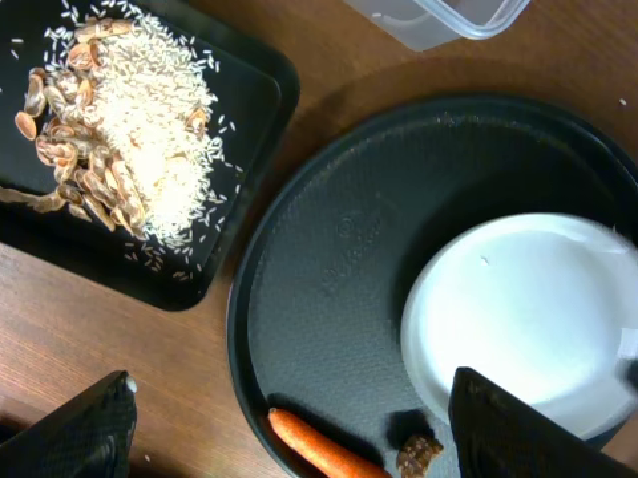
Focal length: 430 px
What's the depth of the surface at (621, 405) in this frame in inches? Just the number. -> 14.3
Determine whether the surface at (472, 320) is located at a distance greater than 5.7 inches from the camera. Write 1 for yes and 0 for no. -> 1
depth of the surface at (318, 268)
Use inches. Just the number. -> 13.4
